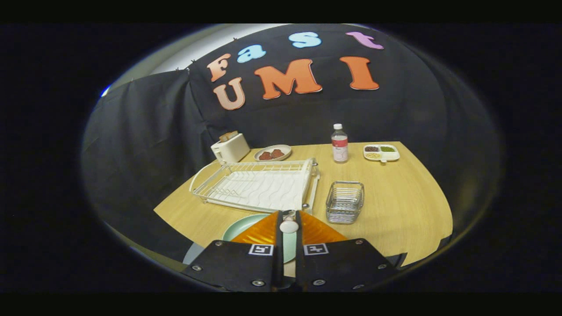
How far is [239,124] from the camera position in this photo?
2.861 ft

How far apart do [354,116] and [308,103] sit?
240 millimetres

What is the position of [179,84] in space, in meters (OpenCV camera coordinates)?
(-0.838, -0.729, 0.732)

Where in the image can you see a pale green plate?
[243, 226]

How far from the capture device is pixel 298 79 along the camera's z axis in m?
0.588

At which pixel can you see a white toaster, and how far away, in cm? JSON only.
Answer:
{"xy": [230, 148], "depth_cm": 70.5}

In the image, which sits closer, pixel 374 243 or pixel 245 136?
pixel 374 243

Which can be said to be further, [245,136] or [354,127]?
[245,136]

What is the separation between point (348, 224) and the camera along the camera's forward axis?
0.976ft

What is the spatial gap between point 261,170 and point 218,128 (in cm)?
61.2

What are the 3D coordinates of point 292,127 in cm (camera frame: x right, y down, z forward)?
(3.9, -22.6, 76.8)

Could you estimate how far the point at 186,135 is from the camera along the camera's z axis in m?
0.935

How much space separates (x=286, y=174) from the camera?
539 millimetres

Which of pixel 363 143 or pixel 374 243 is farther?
pixel 363 143

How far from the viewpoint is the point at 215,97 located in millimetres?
805

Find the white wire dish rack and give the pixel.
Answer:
(259,184)

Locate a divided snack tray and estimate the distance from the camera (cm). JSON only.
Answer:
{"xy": [381, 152], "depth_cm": 51.0}

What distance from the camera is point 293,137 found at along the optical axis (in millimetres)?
804

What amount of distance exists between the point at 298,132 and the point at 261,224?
2.342 ft

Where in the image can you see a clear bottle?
[339, 143]

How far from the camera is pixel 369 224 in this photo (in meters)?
0.275

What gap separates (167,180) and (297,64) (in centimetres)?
121.3

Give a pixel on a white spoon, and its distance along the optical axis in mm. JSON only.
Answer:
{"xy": [289, 227], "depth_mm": 105}
